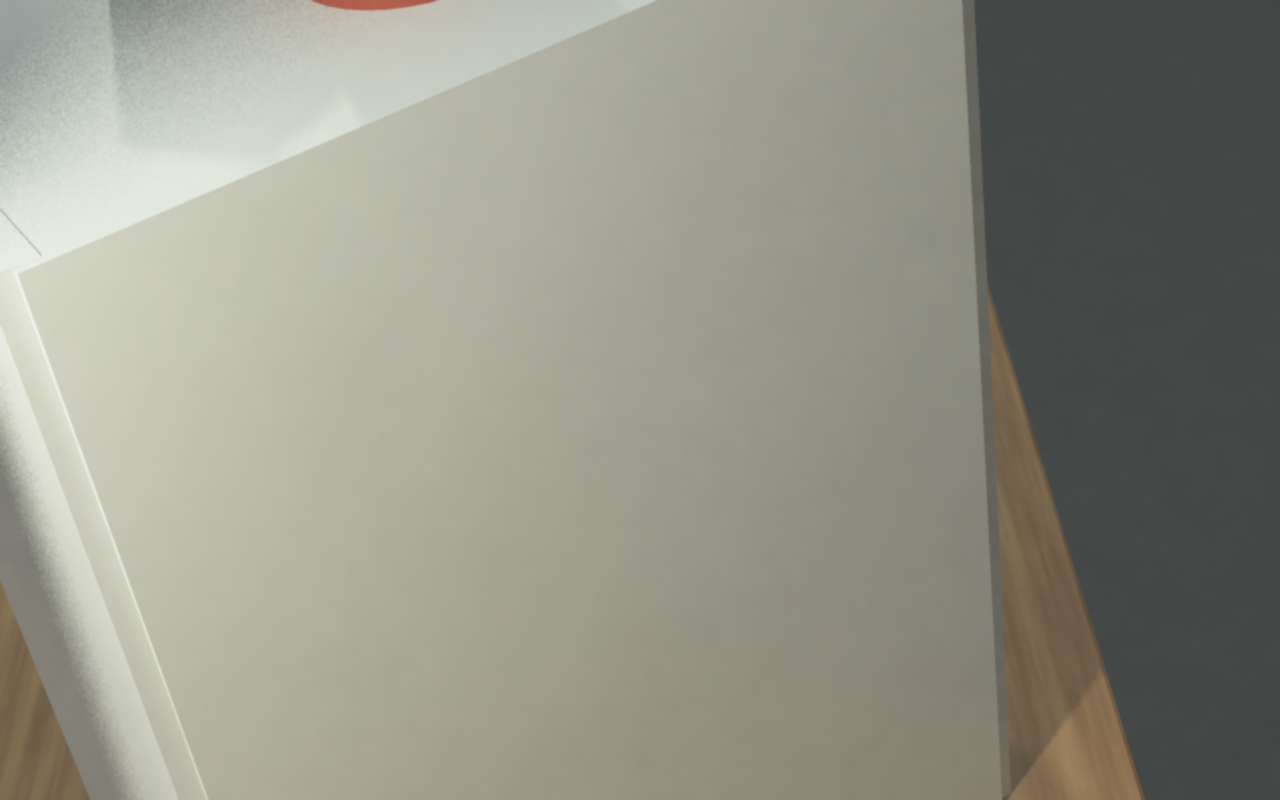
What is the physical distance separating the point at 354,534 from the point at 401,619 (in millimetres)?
41

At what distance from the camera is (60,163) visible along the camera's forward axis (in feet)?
2.007

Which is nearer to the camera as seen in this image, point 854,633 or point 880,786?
point 854,633

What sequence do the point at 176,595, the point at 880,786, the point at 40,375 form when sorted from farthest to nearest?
the point at 880,786 → the point at 176,595 → the point at 40,375

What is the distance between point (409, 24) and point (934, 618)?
0.334 metres

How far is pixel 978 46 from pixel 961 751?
6.919 ft

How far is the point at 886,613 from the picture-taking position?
2.735ft

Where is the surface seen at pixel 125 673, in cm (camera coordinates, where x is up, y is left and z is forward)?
(-8.2, 15.5, 66.2)

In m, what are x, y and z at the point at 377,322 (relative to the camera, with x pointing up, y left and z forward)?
(0.022, 0.076, 0.639)

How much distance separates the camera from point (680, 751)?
0.803 metres

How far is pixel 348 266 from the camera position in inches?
24.57

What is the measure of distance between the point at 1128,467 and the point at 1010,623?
3.928 ft

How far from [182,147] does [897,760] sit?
41.5cm

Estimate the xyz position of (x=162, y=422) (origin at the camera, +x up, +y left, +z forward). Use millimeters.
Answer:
(-6, 133, 613)

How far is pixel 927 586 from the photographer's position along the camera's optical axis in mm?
840

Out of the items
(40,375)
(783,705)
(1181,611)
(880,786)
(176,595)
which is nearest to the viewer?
(40,375)

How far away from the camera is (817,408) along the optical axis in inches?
29.94

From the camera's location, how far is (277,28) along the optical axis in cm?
66.1

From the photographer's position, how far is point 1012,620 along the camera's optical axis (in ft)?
3.372

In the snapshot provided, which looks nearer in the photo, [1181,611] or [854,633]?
[854,633]

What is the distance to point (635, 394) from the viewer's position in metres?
0.709

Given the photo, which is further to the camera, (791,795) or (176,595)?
(791,795)

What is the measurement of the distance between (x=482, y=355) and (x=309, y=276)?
69mm
